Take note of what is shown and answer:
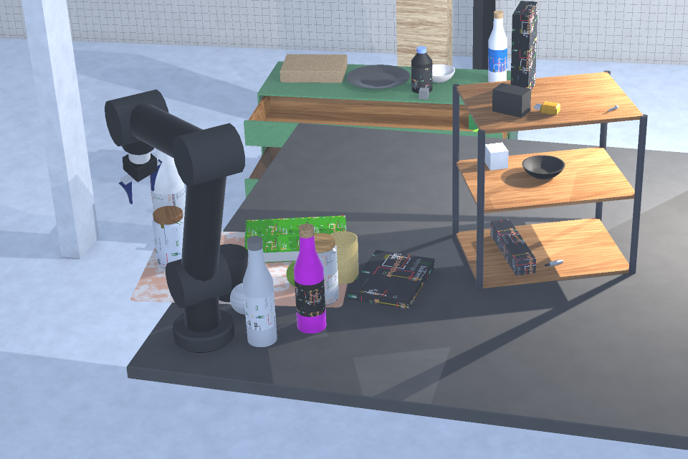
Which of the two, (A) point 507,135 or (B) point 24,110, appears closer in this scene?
(A) point 507,135

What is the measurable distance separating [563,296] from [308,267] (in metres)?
0.560

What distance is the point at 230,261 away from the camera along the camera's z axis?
2938 mm

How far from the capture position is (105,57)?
5977 millimetres

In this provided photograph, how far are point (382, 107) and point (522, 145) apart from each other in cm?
94.2

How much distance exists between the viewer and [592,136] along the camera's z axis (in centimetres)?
507.3

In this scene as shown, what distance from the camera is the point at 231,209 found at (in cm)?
466.8

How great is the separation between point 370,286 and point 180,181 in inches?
19.56

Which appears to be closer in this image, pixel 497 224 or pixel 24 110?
pixel 497 224

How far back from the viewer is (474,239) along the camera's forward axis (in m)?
3.089

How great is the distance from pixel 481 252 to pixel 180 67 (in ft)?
10.543

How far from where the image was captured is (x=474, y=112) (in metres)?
2.819

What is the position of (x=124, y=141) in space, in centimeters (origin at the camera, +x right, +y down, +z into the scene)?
(-43.4, -17.4, 269.8)

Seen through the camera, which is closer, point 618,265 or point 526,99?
point 526,99

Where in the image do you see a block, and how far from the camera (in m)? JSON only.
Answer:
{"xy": [511, 100], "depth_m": 2.785}

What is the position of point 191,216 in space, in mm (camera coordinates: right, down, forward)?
(-285, -24, 2558)

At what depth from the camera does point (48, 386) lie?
377.3cm

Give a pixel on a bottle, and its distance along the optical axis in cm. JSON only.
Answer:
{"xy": [259, 297], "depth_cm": 269.2}

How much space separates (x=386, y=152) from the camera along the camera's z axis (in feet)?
11.578
